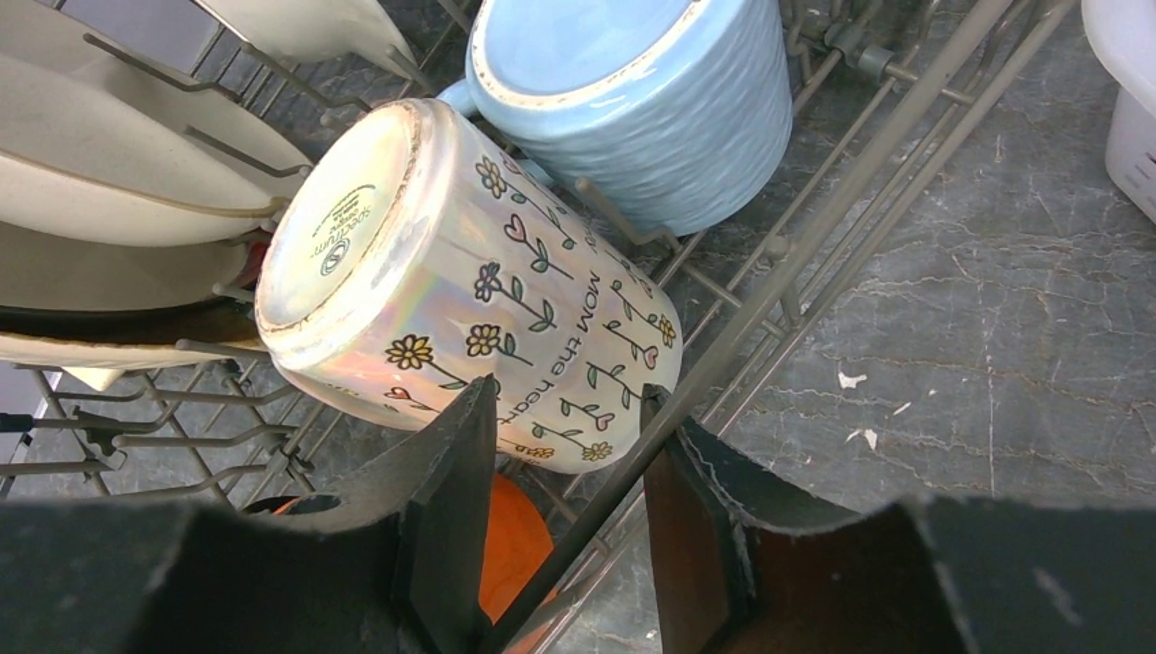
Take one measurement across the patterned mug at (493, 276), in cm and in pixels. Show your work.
Actual size ~ 7.8 cm
Endpoints: (399, 412), (551, 195)
Size in pixels = sqrt((551 - 399)**2 + (412 - 195)**2) = 265 px
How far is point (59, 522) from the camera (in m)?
0.034
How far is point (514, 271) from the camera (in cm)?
16.1
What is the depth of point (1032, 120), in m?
0.245
